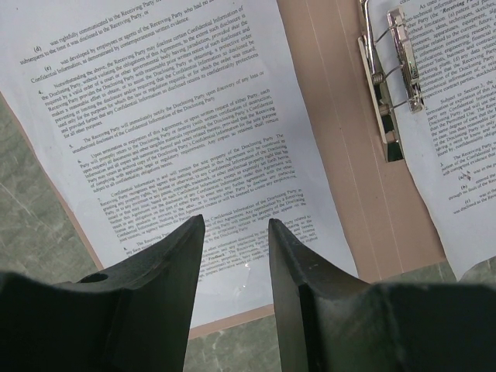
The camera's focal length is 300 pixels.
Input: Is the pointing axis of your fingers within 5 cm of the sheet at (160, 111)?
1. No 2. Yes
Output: 1.
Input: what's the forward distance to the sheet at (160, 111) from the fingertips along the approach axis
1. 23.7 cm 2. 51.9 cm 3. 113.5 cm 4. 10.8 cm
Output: 4.
